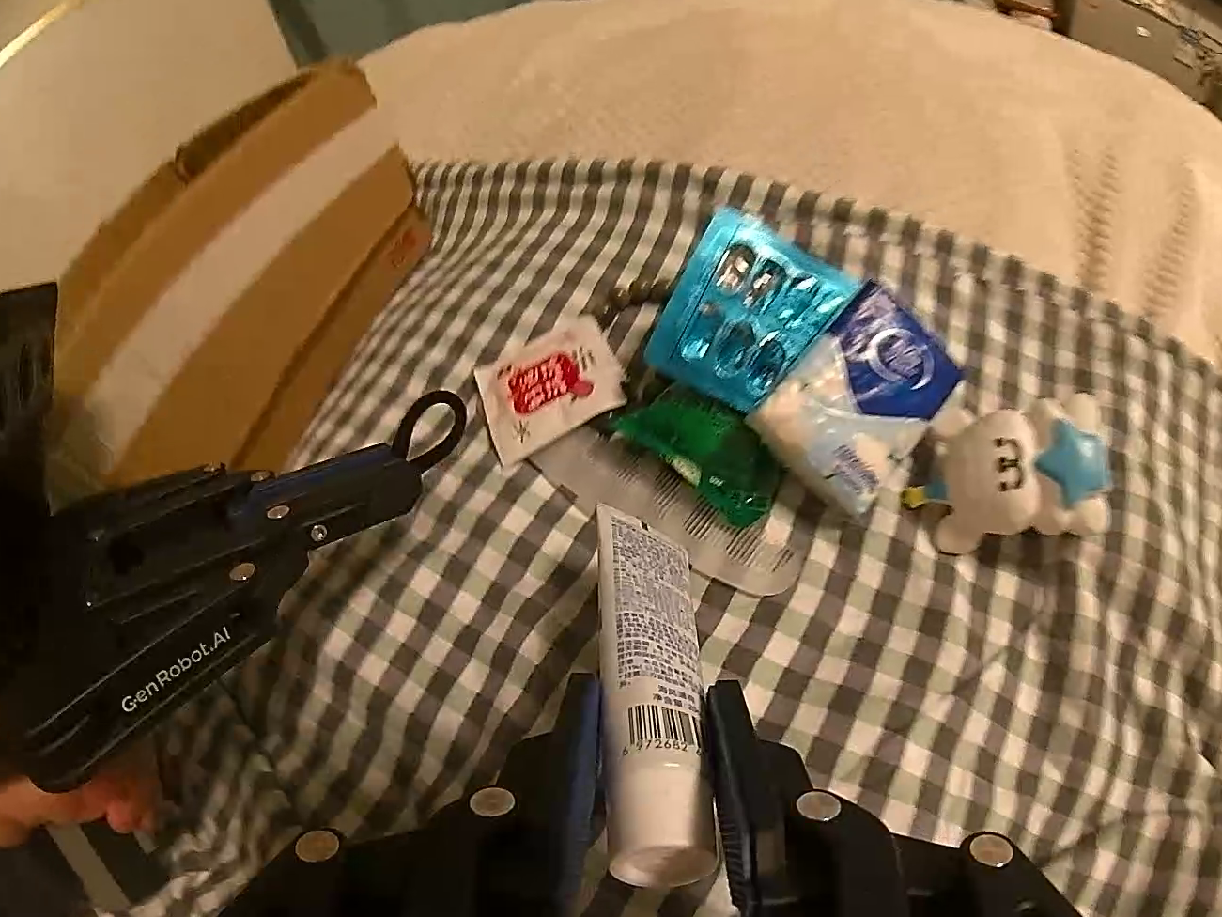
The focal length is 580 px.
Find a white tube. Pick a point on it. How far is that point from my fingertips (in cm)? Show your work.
Where the fingertips would meet: at (656, 702), depth ≈ 12.9 cm
White tube: at (657, 793), depth ≈ 9.6 cm
Forward = object depth − fingertip depth = 9.6 − 12.9 = -3.3 cm
Right of the fingertips ≈ 0.0 cm
Down from the fingertips ≈ 0.8 cm
Total distance = √(forward² + right² + down²) = √((-3.3)² + 0.0² + 0.8²) = 3.4 cm
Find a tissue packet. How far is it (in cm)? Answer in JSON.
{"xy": [844, 420], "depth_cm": 18.3}
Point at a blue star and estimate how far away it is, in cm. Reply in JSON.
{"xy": [1075, 462], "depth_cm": 15.5}
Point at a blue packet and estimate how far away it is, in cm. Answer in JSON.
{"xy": [750, 302], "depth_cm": 19.7}
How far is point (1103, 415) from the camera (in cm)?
18.8
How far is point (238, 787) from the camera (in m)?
0.175
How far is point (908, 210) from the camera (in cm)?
25.1
